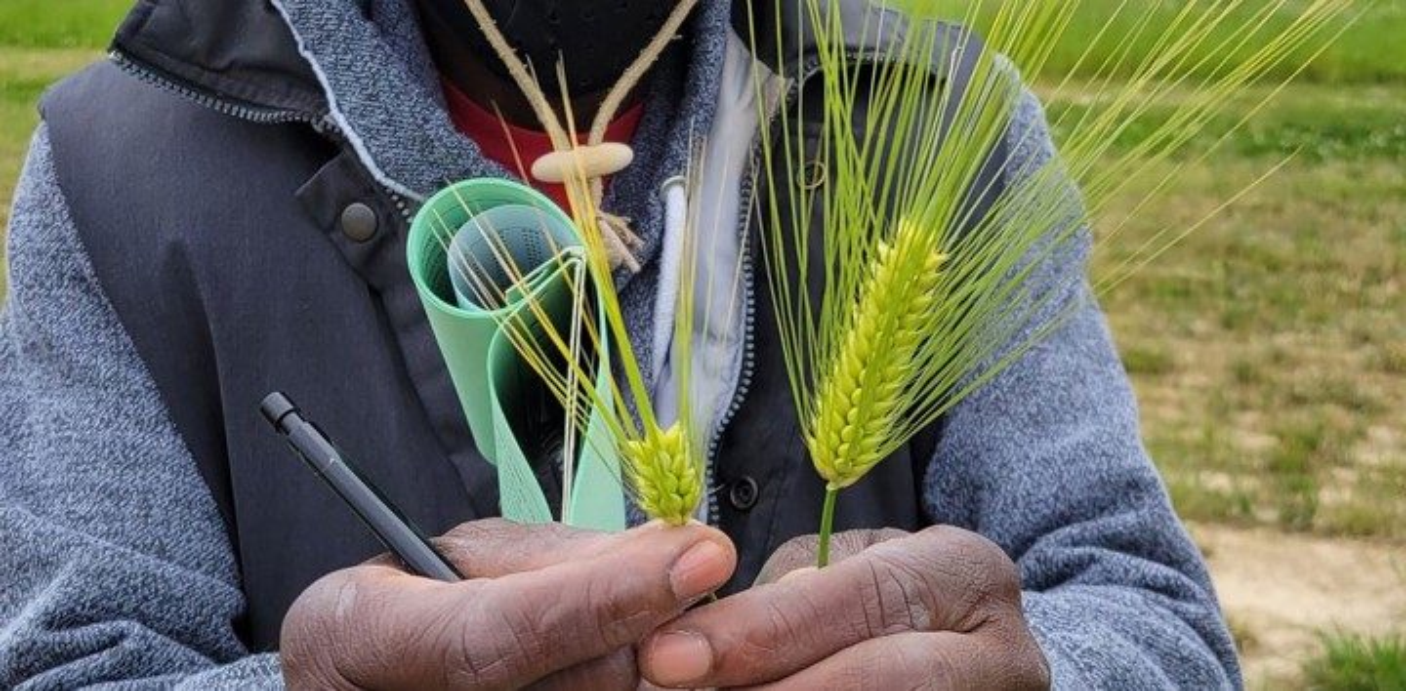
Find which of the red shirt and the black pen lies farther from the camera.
the red shirt

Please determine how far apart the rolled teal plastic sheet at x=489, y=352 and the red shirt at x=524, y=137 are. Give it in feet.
About 0.8 feet, straight-line.

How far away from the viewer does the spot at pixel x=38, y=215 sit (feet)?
It's about 4.2 feet away.

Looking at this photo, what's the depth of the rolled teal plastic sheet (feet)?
Close to 3.5 feet.

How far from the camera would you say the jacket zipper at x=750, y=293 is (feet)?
That's 4.1 feet.

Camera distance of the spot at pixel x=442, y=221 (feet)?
Roughly 3.7 feet from the viewpoint.

